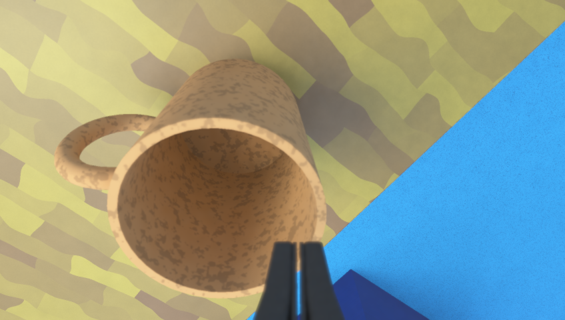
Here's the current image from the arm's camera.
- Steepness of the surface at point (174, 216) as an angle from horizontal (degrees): 90
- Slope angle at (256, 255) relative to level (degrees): 89
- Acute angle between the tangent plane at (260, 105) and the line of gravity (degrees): 1
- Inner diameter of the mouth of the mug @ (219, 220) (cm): 7.8
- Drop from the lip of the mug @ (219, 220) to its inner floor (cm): 10.8
